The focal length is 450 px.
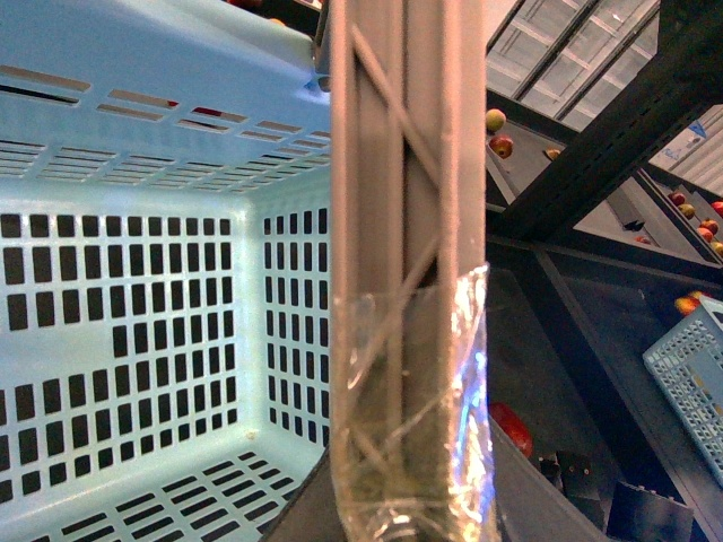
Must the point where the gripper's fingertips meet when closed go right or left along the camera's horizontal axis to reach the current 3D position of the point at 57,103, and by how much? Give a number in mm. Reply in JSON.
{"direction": "left", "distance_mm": 108}

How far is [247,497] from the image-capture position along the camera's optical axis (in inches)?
11.93

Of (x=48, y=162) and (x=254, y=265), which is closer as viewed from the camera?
(x=48, y=162)

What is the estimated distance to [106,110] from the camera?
15.5 cm

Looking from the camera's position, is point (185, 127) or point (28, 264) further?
point (28, 264)

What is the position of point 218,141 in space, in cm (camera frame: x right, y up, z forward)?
(-6.5, 6.2, 20.6)

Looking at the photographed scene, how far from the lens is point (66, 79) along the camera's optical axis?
0.435 feet

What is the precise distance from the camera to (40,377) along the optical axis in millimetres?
263

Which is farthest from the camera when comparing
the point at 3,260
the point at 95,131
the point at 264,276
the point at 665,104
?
the point at 665,104

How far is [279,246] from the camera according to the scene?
1.084ft

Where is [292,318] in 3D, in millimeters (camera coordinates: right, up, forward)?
(-51, -31, 333)

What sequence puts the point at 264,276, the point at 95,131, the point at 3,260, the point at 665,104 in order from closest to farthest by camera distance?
the point at 95,131 < the point at 3,260 < the point at 264,276 < the point at 665,104

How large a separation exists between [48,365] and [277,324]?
0.145 metres

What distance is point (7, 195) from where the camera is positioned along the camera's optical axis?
243 millimetres

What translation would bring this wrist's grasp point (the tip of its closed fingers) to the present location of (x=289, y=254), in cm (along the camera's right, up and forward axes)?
(-6.1, 3.7, 22.5)

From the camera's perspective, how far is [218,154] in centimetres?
22.7

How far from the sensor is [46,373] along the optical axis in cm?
26.5

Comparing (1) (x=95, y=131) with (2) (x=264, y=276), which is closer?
(1) (x=95, y=131)

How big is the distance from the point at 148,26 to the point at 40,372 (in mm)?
237

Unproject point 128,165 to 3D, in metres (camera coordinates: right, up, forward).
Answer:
(-0.124, 0.059, 0.238)

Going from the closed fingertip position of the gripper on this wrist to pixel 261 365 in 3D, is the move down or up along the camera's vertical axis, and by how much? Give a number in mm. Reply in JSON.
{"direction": "down", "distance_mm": 48}

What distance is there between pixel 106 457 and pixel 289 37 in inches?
11.19

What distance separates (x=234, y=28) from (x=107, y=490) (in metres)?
0.292

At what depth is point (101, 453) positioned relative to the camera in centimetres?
28.8

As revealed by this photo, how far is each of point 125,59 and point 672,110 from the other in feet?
2.859

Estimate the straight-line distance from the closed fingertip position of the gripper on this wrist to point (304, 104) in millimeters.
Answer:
110

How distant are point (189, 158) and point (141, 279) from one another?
0.108 m
